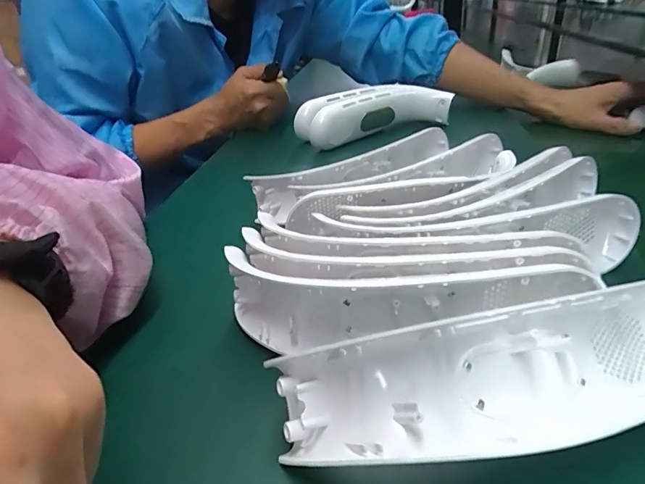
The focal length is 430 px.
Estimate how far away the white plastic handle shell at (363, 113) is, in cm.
57.4
